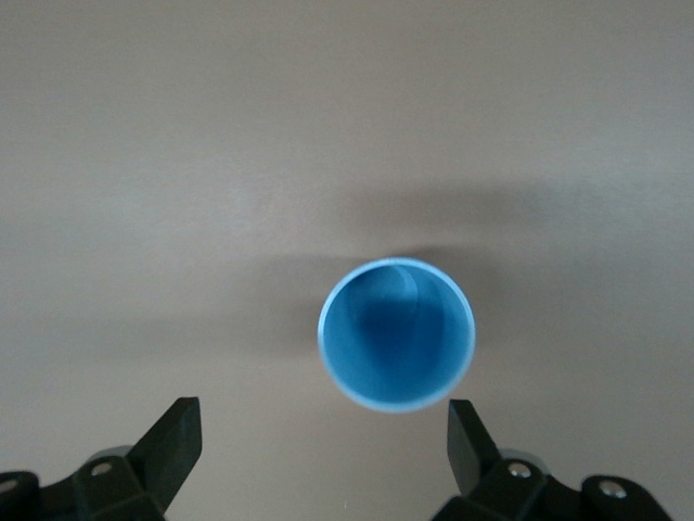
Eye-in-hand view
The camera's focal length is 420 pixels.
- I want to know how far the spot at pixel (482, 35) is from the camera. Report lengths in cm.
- It's about 29.2 cm away.
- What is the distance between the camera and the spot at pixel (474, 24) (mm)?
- Around 291 mm.
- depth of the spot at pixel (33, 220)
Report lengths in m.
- Estimated at 0.311 m.
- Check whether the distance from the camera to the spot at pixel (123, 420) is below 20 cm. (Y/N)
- N.
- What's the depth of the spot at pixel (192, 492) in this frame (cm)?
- Somewhere near 33.8 cm.
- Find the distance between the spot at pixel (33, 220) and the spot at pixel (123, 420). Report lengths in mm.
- It comes to 168 mm.
